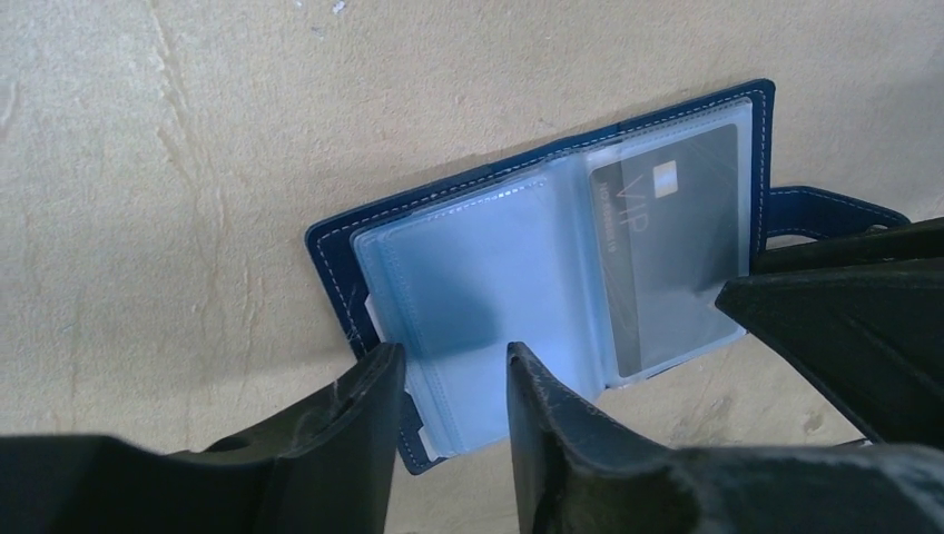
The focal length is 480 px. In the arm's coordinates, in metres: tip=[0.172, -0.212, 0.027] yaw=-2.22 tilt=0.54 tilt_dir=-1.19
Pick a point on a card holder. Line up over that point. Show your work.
Card holder: pixel (473, 250)
Where the gripper would land: (446, 336)
Offset right in the image ≈ 0.008 m
Offset up in the image ≈ 0.029 m
Image right, in the arm's axes = (cos(yaw), sin(yaw)) = (cos(-2.22), sin(-2.22)) = (-0.605, -0.797)
Image up, in the arm's axes = (-sin(yaw), cos(yaw)) = (0.797, -0.605)
Move = offset right · image right + offset up · image up = 0.008 · (-0.605, -0.797) + 0.029 · (0.797, -0.605) = (0.018, -0.024) m
New position = tip + move = (0.172, -0.212) + (0.018, -0.024) = (0.190, -0.236) m
Distance to move = √(0.018² + (-0.024)²) = 0.030 m
Lined up already (within 0.02 m)? 0.030 ≥ 0.02, so no
